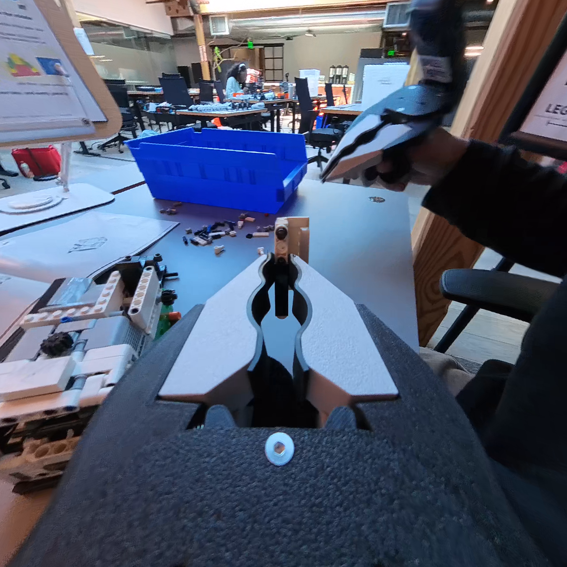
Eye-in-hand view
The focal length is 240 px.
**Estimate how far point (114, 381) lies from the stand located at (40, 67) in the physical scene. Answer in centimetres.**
52.3

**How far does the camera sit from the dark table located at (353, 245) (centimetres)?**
35.7

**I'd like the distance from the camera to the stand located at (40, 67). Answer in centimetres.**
35.8

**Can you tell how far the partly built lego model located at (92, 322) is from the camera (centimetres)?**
15.0

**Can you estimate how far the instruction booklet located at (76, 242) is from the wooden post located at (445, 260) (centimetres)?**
88.8

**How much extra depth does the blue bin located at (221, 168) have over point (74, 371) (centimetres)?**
27.8

